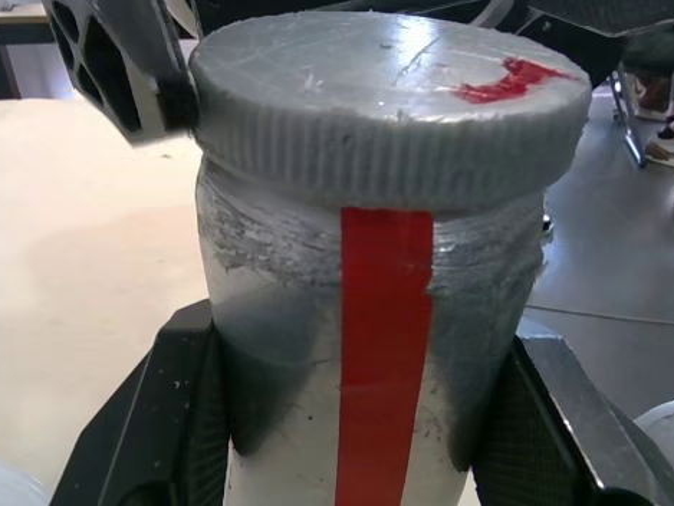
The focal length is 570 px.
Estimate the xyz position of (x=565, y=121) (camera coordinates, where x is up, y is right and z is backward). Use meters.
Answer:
(0.014, 0.024, -0.061)

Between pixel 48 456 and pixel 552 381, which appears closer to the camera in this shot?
pixel 552 381

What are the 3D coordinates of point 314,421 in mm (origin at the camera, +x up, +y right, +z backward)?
(-21, -3, -69)

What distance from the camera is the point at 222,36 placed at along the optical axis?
0.075 metres

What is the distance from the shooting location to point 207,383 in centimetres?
7.0

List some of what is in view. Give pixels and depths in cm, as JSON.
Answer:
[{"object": "jar", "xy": [370, 406], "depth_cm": 6.7}]

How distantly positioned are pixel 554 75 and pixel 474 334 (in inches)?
1.24

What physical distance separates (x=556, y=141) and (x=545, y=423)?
31 mm

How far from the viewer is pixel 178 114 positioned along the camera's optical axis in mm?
61

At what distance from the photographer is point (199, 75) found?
6.3cm

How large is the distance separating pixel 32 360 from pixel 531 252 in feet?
0.849

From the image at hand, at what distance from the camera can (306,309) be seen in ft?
0.204

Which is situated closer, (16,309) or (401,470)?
(401,470)

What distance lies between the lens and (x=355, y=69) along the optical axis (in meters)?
0.066

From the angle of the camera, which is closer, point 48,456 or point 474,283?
point 474,283

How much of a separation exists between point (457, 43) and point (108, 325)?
253mm

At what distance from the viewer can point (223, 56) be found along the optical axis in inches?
2.67

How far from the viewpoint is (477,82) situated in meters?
0.064
